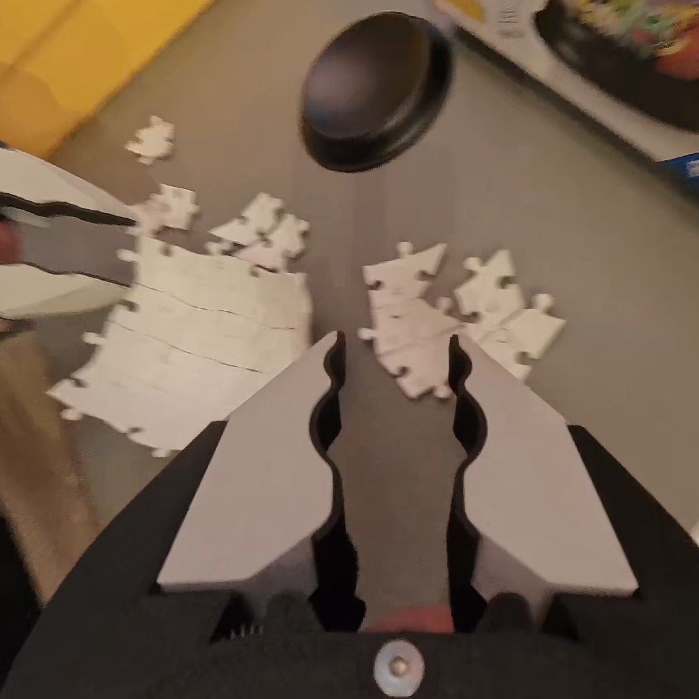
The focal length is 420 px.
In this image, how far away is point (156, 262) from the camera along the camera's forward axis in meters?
0.234

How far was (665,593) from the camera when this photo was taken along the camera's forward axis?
0.054 m

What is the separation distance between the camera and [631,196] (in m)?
0.161

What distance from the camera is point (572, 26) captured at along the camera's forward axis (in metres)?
0.152

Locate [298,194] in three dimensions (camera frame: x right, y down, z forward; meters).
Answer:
(-0.026, -0.086, 0.249)

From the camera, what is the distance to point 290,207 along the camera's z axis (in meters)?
0.250

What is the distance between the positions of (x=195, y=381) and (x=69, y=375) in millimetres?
142

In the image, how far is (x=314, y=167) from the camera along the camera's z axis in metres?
0.248

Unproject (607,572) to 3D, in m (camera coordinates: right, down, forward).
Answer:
(0.040, 0.034, 0.058)

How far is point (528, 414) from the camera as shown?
0.300 ft

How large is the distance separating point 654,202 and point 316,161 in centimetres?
17.0

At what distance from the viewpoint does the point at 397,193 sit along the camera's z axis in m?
0.217

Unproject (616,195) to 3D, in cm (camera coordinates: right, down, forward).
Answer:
(10.9, -6.2, 16.4)

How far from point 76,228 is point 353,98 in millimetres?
239

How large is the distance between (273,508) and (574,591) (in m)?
0.050

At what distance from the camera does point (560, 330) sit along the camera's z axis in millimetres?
162
